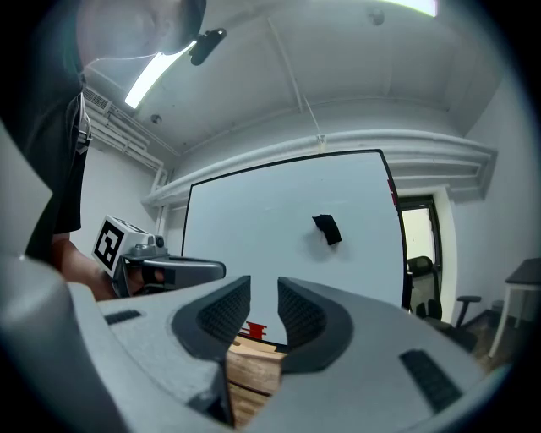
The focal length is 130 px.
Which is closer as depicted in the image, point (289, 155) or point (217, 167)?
point (289, 155)

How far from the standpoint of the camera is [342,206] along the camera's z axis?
0.51 m

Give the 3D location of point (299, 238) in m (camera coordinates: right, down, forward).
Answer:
(0.132, 0.098, 0.542)

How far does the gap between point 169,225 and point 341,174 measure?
2.63 m

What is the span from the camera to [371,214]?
462mm

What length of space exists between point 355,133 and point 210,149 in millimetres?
2071

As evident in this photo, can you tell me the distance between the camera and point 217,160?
5.829 feet

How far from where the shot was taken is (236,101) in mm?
1419

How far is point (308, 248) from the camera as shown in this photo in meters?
0.52

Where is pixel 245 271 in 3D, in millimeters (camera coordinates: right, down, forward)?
(-115, 273, 584)

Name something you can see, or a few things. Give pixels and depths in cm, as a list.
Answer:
- whiteboard (254, 228): 62.2 cm
- black eraser (326, 228): 48.4 cm

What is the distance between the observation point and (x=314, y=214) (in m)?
0.55

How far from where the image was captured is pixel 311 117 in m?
1.42

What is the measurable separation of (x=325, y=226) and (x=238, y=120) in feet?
6.85

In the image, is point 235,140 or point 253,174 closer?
point 253,174

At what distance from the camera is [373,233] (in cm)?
44.4

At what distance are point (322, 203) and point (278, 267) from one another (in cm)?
34.6

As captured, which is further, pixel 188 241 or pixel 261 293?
pixel 188 241
